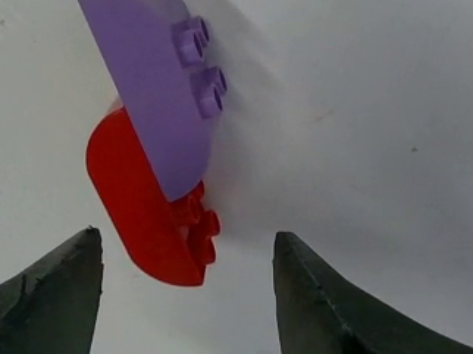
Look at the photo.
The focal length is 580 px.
Q1. Was the camera aimed too far left to have the lilac curved brick near (153, 93) centred? Return JSON.
A1. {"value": "no"}

Q2. For someone facing the lens head-on, which arm, left or right, would have to reach across their body to touch the lilac curved brick near (153, 93)? Return JSON.
A2. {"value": "left"}

